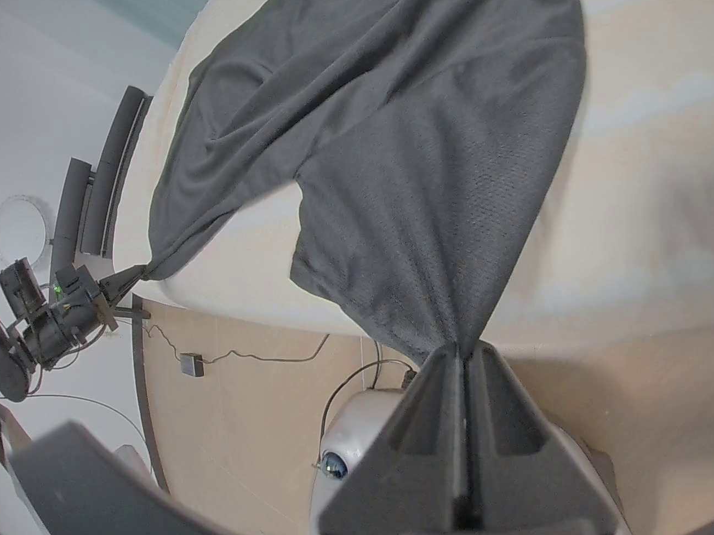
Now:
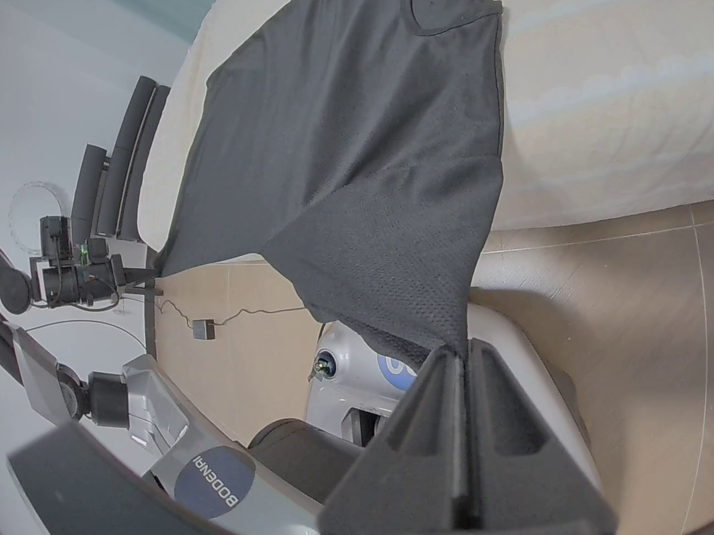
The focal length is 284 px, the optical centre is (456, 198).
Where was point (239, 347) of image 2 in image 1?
[229, 391]
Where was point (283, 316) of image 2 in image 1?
[277, 367]
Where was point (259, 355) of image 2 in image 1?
[252, 401]
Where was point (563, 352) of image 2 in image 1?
[598, 426]
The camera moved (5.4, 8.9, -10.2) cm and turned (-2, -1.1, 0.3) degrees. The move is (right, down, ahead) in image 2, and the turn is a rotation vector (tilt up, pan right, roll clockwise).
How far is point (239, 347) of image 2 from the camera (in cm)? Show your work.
Match in image 1: (229, 391)
Lens distortion: too large to triangulate
Estimated depth ~ 90.9 cm
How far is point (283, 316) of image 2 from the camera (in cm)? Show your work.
Match in image 1: (277, 367)
Lens distortion: too large to triangulate
Estimated depth ~ 82.6 cm
